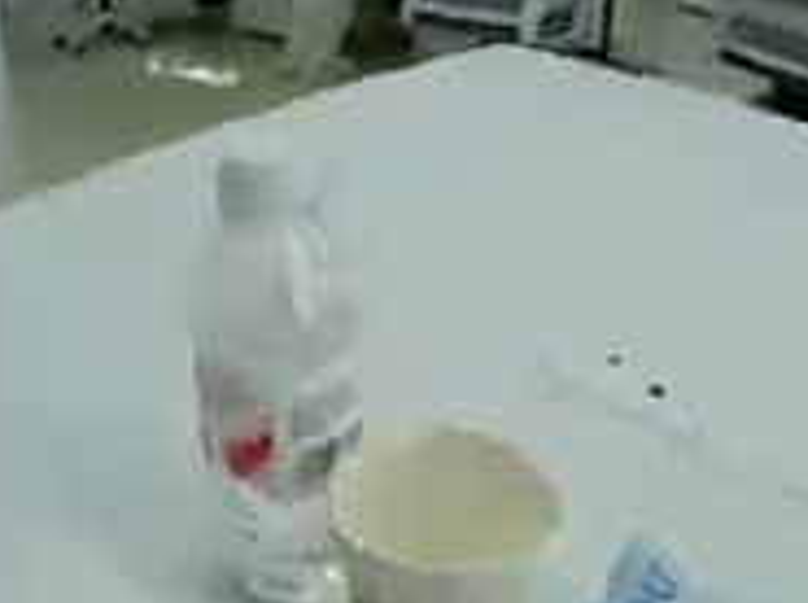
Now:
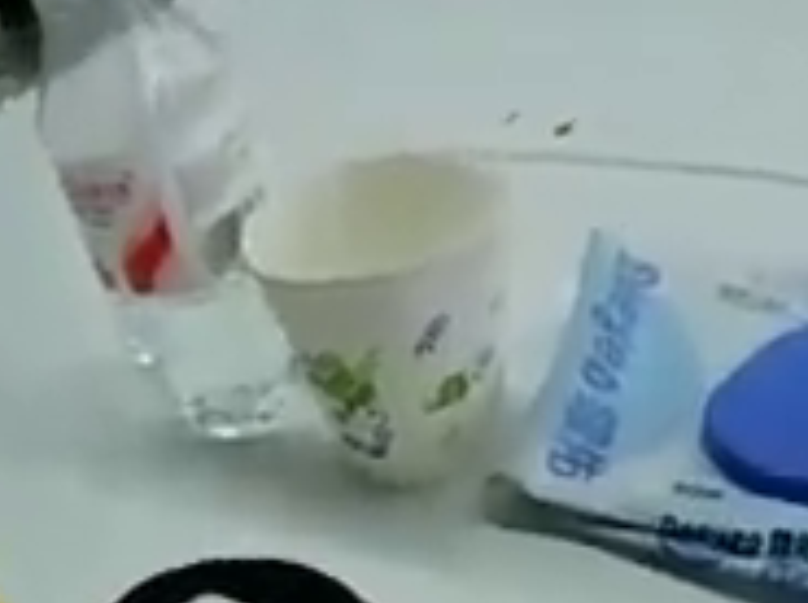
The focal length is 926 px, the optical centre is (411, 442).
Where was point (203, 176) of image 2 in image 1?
[313, 412]
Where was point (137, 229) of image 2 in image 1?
[247, 431]
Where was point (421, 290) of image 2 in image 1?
[463, 585]
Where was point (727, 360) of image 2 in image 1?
out of view
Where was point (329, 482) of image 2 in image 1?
out of view
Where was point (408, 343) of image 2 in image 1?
out of view
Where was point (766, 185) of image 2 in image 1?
out of view
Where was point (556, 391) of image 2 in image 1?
out of view
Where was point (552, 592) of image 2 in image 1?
out of view
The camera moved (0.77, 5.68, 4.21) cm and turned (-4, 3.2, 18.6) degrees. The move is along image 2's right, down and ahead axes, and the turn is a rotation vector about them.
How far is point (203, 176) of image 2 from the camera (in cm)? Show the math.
Same point in image 1: (313, 412)
Lens distortion: too large to triangulate
Depth ≈ 25.0 cm
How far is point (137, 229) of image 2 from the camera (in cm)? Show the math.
Same point in image 1: (247, 431)
Lens distortion: too large to triangulate
Depth ≈ 25.2 cm
